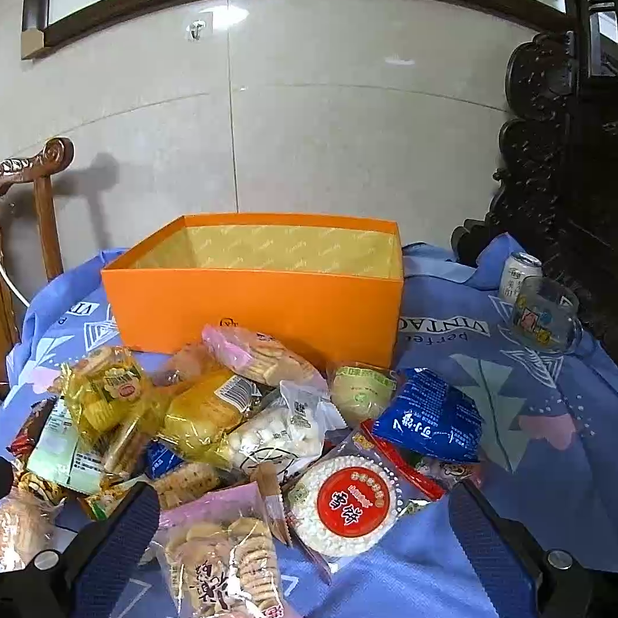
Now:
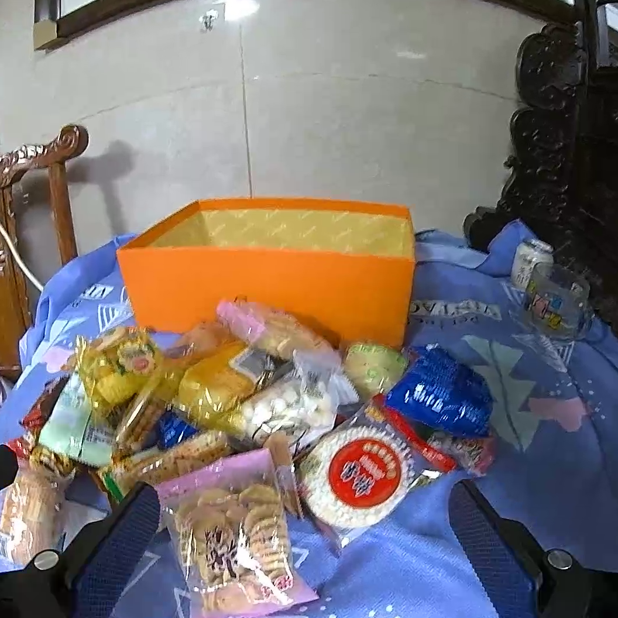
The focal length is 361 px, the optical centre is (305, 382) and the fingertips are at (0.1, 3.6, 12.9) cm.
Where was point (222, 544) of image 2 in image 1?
[213, 577]
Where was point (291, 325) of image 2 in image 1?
[277, 351]
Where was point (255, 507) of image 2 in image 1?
[244, 540]
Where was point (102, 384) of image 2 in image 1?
[88, 411]
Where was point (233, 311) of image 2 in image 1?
[218, 337]
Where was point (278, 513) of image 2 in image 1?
[267, 545]
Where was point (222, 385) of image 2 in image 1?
[208, 417]
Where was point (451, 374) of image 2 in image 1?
[440, 398]
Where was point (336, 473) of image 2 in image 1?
[324, 502]
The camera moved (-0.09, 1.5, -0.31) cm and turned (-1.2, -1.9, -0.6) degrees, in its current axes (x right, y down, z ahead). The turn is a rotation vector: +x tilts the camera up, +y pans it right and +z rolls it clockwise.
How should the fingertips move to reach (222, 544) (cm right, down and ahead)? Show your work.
In image 1: (213, 577)
Lens distortion: too large to triangulate
Estimated depth ≈ 18.7 cm
Right of the camera ≈ -4.7 cm
Down from the camera ≈ 9.2 cm
From the fingertips = (right, down, depth) − fingertips = (-4.7, 9.2, 18.7) − (0.1, 3.6, 12.9) = (-4.8, 5.6, 5.8) cm
Would the fingertips close on that exact spot? no
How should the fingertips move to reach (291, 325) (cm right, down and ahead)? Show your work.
In image 1: (277, 351)
Lens distortion: small
With the camera's turn undone = (277, 351) rotated by (1.2, 1.9, 0.6) degrees = (289, 343)
Disparity in y = 343 − 325 = 18 px
Pixels from centre = 343 − 382 = -39 px
Depth = (focal length × move down − pixels from centre × move ahead) ÷ disparity = (361 × 1.5 − (-39) × (-0.31)) ÷ 18 = (541.5 − 12.09) ÷ 18 = 529.41 ÷ 18 = 29.4 cm
Right of the camera = (x − centre x) × depth ÷ focal length = (291 − 305) × 29.4 ÷ 361 = -1.1 cm
Down from the camera = (y − centre y) × depth ÷ focal length = (325 − 382) × 29.4 ÷ 361 = -4.6 cm
From the fingertips = (right, down, depth) − fingertips = (-1.1, -4.6, 29.4) − (0.1, 3.6, 12.9) = (-1.2, -8.2, 16.5) cm
Would the fingertips close on that exact spot? no
